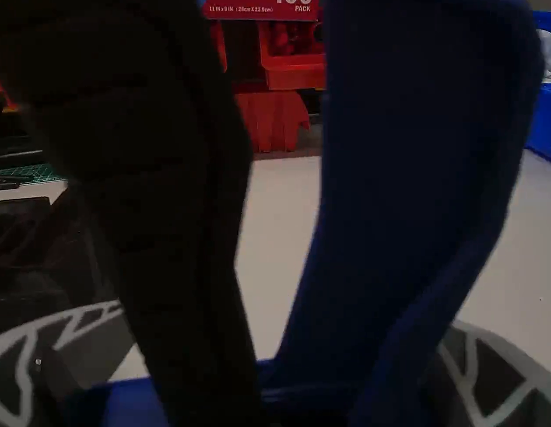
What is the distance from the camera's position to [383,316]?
0.074 meters

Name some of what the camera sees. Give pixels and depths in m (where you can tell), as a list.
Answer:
- blue grip (409, 145): 0.059 m
- black trigger (135, 145)

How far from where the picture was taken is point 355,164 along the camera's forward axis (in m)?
0.061

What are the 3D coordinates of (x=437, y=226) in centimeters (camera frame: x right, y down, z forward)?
(2.4, 0.2, 6.4)

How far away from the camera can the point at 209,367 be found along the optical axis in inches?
2.94

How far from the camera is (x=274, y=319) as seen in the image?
0.230m

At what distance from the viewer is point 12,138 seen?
1.956ft

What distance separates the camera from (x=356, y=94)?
5.7 cm

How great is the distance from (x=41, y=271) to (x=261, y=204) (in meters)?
0.221

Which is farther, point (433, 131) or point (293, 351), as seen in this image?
point (293, 351)

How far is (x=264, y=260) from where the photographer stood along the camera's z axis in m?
0.286

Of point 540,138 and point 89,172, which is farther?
point 540,138

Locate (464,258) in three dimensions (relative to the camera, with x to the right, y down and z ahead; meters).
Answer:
(0.029, 0.007, 0.065)

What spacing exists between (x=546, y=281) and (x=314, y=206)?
0.594 ft

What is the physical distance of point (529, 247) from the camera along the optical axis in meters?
0.287

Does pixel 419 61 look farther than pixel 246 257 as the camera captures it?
No

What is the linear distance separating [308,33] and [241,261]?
24.8cm

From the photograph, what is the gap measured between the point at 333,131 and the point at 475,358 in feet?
0.188
